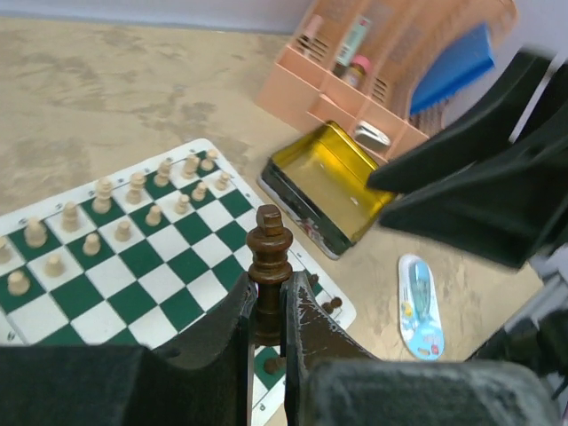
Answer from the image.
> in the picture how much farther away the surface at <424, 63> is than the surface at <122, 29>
approximately 0.130 metres
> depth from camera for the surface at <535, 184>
approximately 0.187 metres
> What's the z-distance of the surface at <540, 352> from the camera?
approximately 0.528 metres
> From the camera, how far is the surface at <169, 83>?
approximately 0.597 metres
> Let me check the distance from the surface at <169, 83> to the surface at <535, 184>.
approximately 0.542 metres
